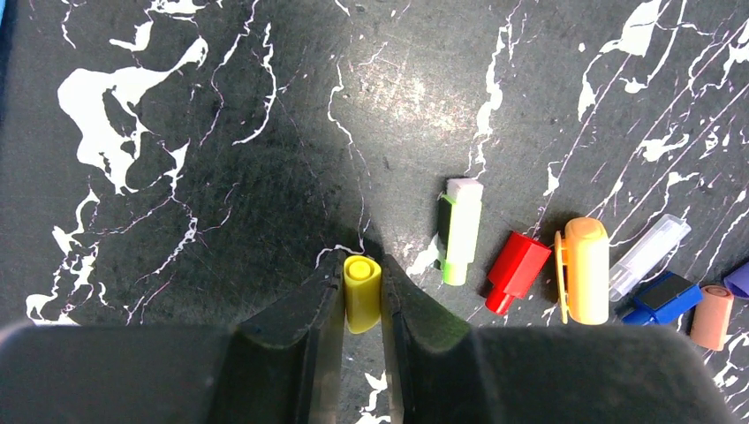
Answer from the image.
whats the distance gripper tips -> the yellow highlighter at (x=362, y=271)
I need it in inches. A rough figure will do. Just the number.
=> 1
